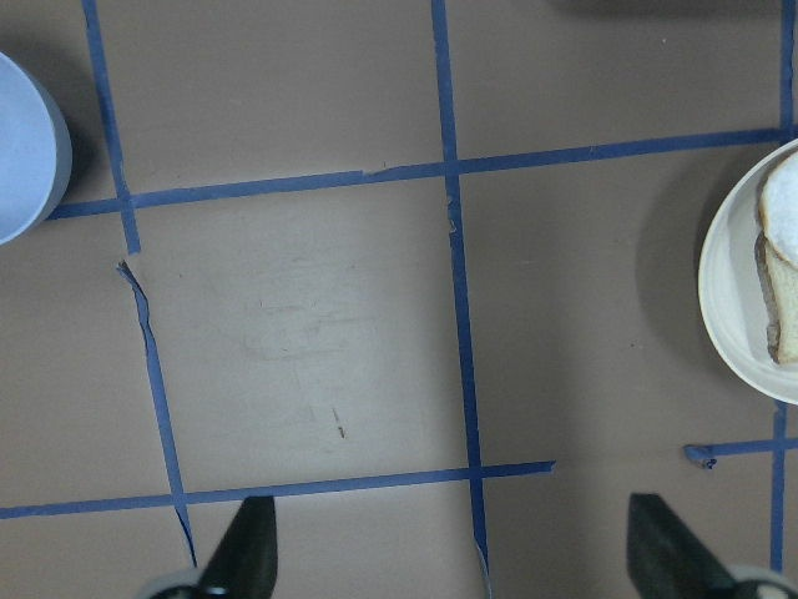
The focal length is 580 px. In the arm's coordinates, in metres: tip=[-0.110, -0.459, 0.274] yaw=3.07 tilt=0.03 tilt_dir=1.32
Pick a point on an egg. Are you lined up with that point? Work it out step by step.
Egg: at (777, 231)
Going straight down, the gripper lands at: (423, 324)
Gap right in the image ~ 0.247 m
Gap up in the image ~ 0.066 m
Image right, in the arm's axes = (cos(yaw), sin(yaw)) = (cos(3.07), sin(3.07)) = (-0.997, 0.072)
Image up, in the arm's axes = (-sin(yaw), cos(yaw)) = (-0.072, -0.997)
Move = gap right * image right + gap up * image up = 0.247 * (-0.997, 0.072) + 0.066 * (-0.072, -0.997) = (-0.251, -0.048) m
Target = tip + move = (-0.110, -0.459) + (-0.251, -0.048) = (-0.361, -0.507) m
Distance to move = sqrt((-0.251)**2 + (-0.048)**2) = 0.256 m
Lined up (within 0.02 m)? 0.256 >= 0.02, so no
